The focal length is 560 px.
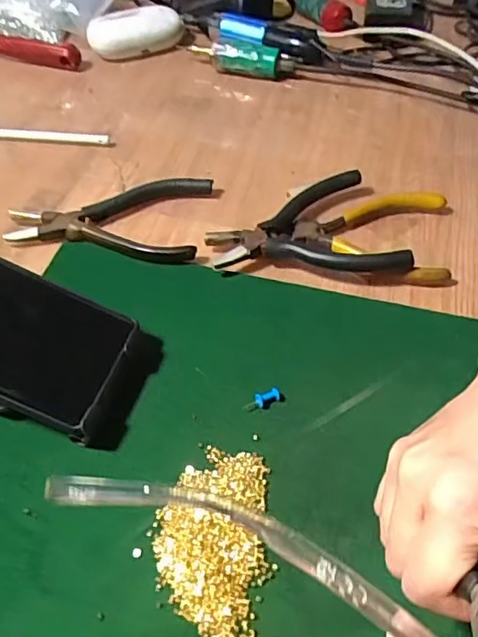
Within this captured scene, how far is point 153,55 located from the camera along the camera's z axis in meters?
0.555

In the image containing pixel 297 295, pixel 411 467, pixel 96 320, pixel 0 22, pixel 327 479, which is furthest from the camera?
pixel 0 22

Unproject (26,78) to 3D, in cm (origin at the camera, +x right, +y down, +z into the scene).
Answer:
(-20.3, -23.0, 53.8)

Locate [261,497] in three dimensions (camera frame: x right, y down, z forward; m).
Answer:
(0.011, 0.090, 0.277)

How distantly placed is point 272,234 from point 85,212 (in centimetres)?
13.7

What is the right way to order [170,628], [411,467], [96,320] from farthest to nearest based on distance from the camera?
[96,320]
[170,628]
[411,467]

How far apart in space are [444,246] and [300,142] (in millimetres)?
151

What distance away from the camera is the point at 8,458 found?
0.296 metres

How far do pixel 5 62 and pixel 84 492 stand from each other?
0.543 meters

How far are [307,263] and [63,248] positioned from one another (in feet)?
0.564

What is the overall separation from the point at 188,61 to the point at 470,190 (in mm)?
294

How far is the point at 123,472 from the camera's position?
29.2 cm

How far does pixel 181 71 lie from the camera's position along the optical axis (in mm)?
541

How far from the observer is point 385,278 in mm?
362

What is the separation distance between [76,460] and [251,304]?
14.0 centimetres

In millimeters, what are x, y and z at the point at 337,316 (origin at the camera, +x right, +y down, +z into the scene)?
(62, -1, 347)

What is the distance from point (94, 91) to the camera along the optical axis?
1.699 feet

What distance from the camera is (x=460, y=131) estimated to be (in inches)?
18.20

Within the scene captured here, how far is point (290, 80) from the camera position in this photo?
52.1cm

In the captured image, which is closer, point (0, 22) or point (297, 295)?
point (297, 295)

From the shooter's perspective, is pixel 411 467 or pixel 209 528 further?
pixel 209 528

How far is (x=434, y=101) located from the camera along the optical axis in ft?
1.594

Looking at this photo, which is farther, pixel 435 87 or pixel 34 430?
pixel 435 87
